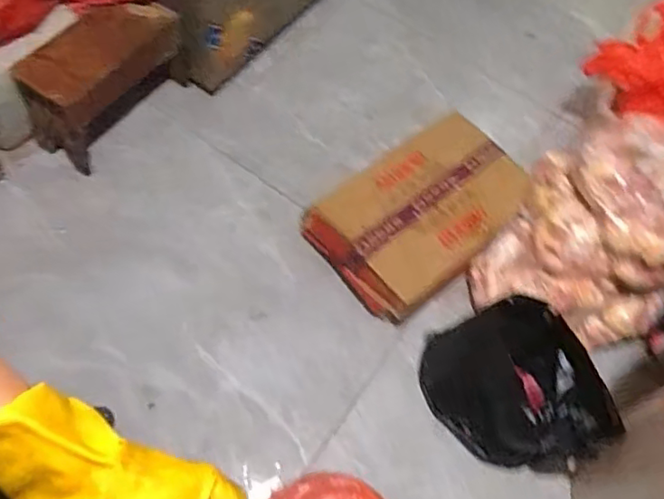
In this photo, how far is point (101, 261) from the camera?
5.303 ft

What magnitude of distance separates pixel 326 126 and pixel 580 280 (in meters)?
0.886

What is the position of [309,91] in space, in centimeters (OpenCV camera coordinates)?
(-8.2, -58.4, 217.7)

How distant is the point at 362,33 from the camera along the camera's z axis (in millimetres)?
2167

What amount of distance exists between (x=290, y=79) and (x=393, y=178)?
77.3 centimetres

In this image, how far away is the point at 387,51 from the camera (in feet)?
7.136

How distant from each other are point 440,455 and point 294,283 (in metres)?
0.588

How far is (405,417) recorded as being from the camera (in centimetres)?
144.6

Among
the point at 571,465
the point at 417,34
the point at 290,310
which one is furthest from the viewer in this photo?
the point at 417,34

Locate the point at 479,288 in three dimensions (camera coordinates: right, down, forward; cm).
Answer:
(39.4, 10.4, 156.6)

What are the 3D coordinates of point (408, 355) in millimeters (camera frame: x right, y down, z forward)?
(197, 273, 1508)

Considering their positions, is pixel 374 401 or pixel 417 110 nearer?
pixel 374 401

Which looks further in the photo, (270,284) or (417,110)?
(417,110)

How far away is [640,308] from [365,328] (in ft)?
2.351

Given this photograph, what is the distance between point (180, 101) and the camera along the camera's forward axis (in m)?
2.028

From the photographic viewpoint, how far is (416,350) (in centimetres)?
151.4

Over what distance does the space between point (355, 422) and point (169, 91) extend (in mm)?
1263

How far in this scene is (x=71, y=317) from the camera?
152.4 centimetres

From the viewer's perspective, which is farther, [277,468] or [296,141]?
[296,141]

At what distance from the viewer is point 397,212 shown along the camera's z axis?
5.021ft

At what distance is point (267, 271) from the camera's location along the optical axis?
1632 millimetres

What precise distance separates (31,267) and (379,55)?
1.380 meters

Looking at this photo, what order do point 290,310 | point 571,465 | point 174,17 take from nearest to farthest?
point 571,465 → point 290,310 → point 174,17
